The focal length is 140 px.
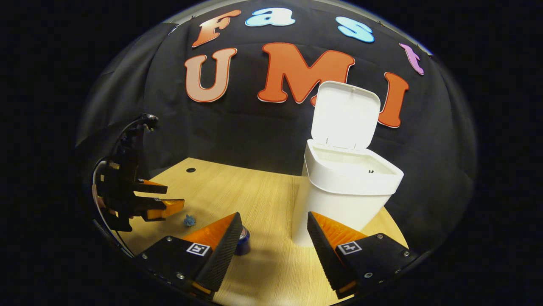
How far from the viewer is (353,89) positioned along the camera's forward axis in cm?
26.4

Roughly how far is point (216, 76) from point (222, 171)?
1.751 feet

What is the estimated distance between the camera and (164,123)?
0.592m

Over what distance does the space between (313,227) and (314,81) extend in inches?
20.24

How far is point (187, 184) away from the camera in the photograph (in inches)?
21.14

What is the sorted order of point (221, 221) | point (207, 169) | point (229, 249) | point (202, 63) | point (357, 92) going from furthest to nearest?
point (207, 169) → point (202, 63) → point (357, 92) → point (221, 221) → point (229, 249)

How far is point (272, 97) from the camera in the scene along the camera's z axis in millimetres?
488

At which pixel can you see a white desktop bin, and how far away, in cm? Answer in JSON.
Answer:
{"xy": [343, 191], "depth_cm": 18.2}

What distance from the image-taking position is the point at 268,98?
49.3 cm

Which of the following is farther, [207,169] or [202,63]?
[207,169]

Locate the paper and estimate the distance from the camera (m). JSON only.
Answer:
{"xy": [189, 220], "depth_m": 0.337}

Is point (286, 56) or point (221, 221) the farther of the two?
point (286, 56)

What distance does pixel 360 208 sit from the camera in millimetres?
196

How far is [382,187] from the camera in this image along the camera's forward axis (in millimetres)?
166

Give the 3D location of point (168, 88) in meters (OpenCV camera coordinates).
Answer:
(-0.585, -0.433, 0.496)

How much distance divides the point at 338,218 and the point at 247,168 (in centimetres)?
57.8

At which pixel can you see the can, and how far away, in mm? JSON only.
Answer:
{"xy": [243, 244], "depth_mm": 224}

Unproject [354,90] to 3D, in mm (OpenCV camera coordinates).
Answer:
(212, -195, 266)

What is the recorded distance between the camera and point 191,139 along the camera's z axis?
67.8 cm

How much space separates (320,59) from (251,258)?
759 mm
